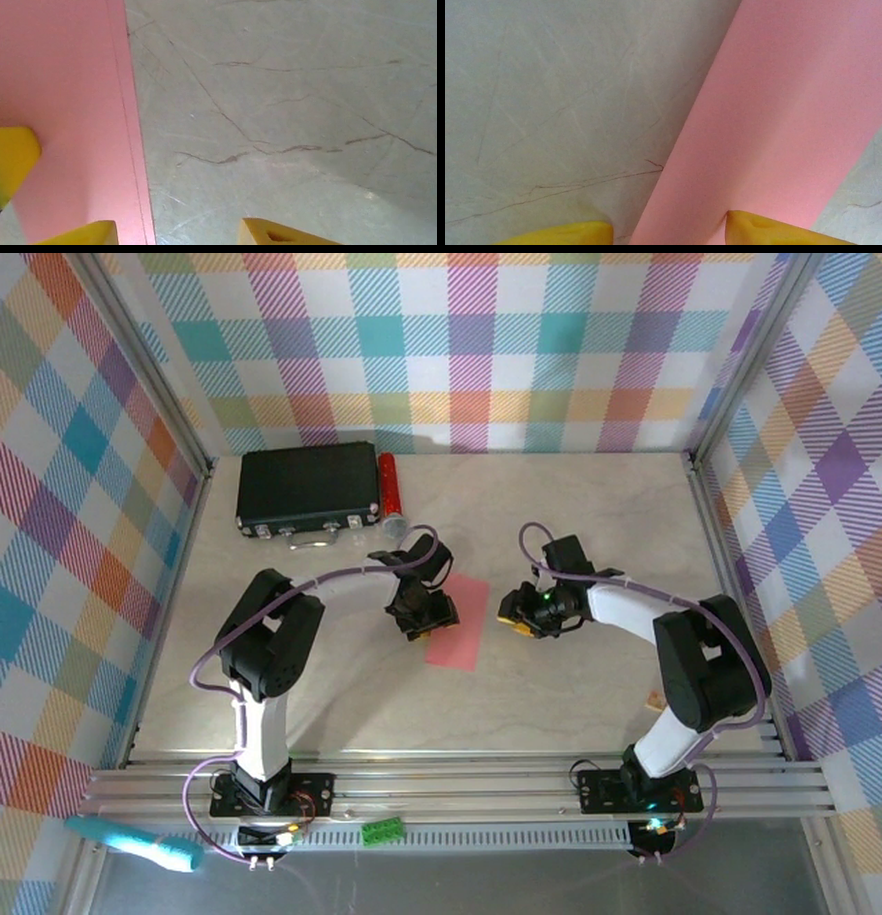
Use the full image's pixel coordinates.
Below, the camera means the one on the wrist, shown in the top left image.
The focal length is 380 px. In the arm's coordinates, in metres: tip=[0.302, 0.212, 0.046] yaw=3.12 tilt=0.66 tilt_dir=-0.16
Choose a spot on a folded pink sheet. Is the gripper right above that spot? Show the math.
Folded pink sheet: pixel (31, 20)
Going straight down, the gripper lands at: (245, 176)
Gap right in the picture ≈ -0.101 m
Gap up in the picture ≈ 0.040 m
Picture right, in the arm's axes = (cos(yaw), sin(yaw)) = (cos(3.12), sin(3.12)) = (-1.000, 0.022)
Picture up, in the arm's axes = (-sin(yaw), cos(yaw)) = (-0.022, -1.000)
Move = gap right * picture right + gap up * picture up = -0.101 * (-1.000, 0.022) + 0.040 * (-0.022, -1.000) = (0.100, -0.042) m
Goal = tip + move = (0.302, 0.212) + (0.100, -0.042) = (0.402, 0.170) m
Length of the move = sqrt(0.100^2 + (-0.042)^2) = 0.108 m
Lined up (within 0.02 m)? 0.108 >= 0.02, so no
